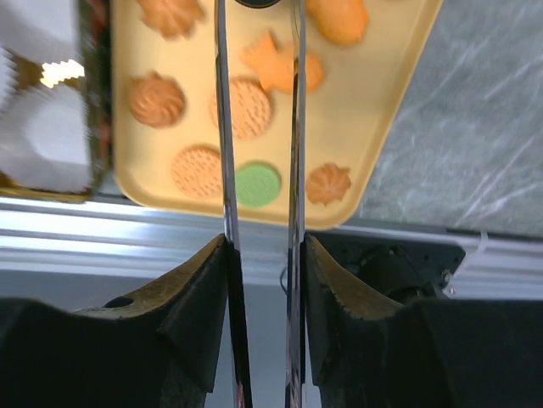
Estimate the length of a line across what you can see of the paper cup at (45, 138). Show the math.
Actual span ≈ 7.4 cm
Edges: (45, 88), (45, 189)
Span in the image = 189 - 88 = 101 px
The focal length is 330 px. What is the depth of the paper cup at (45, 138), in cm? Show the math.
Distance from the camera = focal length · actual span / span in the image = 330 · 7.4 / 101 = 24.2 cm
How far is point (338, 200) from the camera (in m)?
0.325
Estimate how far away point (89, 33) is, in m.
0.197
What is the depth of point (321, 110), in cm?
28.0
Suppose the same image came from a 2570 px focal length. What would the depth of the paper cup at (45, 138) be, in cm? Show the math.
Distance from the camera = focal length · actual span / span in the image = 2570 · 7.4 / 101 = 188.3 cm
